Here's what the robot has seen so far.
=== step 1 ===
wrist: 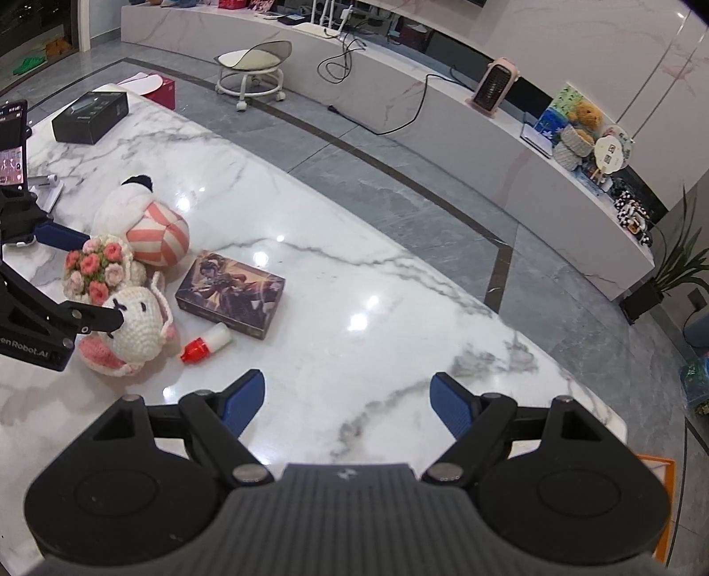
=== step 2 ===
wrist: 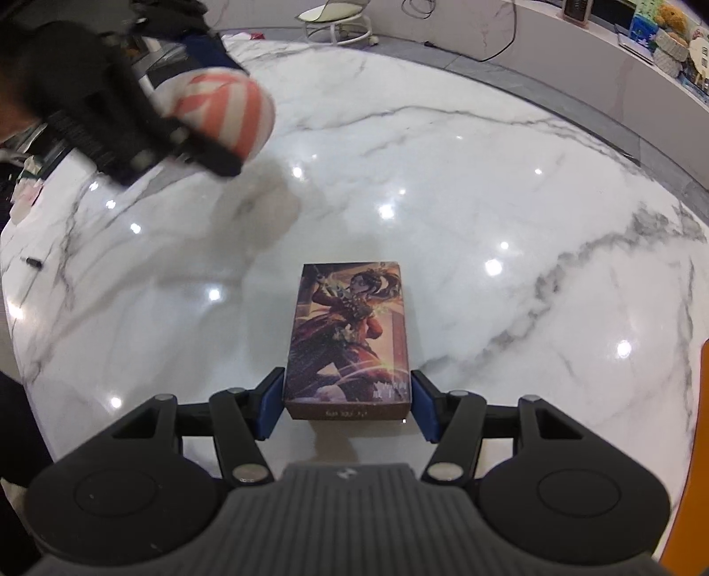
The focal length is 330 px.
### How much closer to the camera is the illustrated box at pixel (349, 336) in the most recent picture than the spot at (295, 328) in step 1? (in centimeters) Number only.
17.0

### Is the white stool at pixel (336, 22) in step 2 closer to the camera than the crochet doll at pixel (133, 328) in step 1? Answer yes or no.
No.

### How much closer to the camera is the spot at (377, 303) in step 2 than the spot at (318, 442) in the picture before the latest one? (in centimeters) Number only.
11.8

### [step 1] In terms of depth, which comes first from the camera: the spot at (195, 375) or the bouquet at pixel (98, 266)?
bouquet at pixel (98, 266)

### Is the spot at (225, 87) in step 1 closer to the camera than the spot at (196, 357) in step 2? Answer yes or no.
No.

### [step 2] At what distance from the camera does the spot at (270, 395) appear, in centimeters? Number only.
11.5

